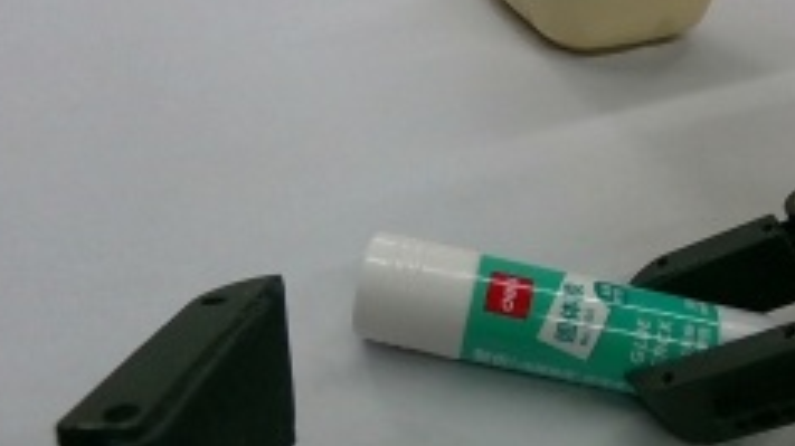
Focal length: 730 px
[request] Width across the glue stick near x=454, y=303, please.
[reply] 2.4 cm
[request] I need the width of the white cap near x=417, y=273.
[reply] 2.5 cm
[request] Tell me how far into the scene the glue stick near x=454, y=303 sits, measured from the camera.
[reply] 16.6 cm
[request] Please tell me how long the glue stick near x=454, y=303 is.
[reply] 7.7 cm
